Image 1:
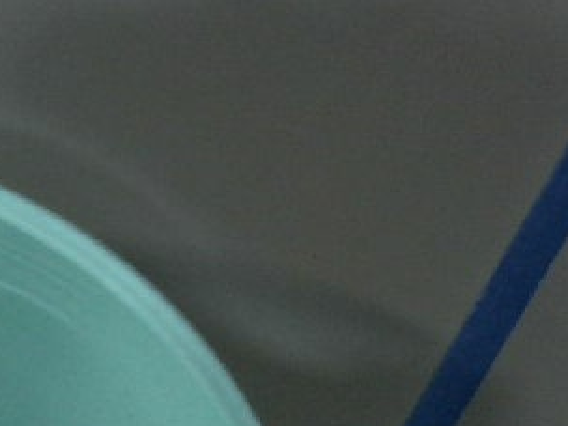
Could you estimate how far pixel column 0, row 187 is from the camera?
From the lens, pixel column 0, row 187 is about 0.171 metres away.
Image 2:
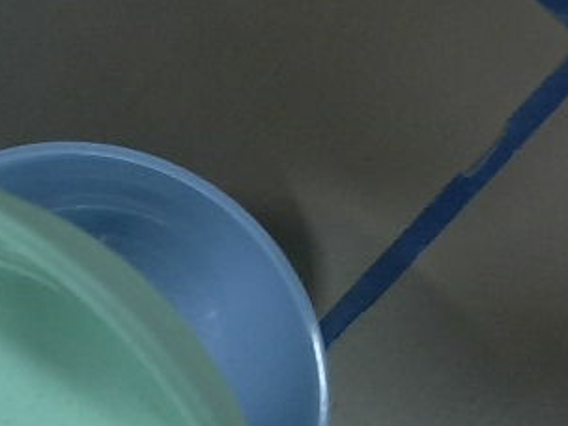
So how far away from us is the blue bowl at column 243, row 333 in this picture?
The blue bowl at column 243, row 333 lies at roughly 0.287 metres from the camera.
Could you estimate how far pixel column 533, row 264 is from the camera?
Pixel column 533, row 264 lies at roughly 0.317 metres from the camera.
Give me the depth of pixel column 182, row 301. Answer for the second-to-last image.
The z-distance from the camera to pixel column 182, row 301 is 0.178 metres.
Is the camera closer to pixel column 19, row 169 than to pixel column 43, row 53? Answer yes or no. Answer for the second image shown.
yes
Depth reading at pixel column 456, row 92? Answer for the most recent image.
In camera coordinates, pixel column 456, row 92 has a depth of 0.311 metres.
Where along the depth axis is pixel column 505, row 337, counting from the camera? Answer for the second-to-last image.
Measured from the camera, pixel column 505, row 337 is 0.185 metres away.
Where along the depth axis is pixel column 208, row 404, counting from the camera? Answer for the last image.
The distance between the lens and pixel column 208, row 404 is 0.161 metres.
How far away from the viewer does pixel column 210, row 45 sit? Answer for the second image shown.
The distance from the camera to pixel column 210, row 45 is 0.307 metres.
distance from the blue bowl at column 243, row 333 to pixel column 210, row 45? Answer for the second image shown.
In the real scene, the blue bowl at column 243, row 333 and pixel column 210, row 45 are separated by 0.102 metres, point to point.
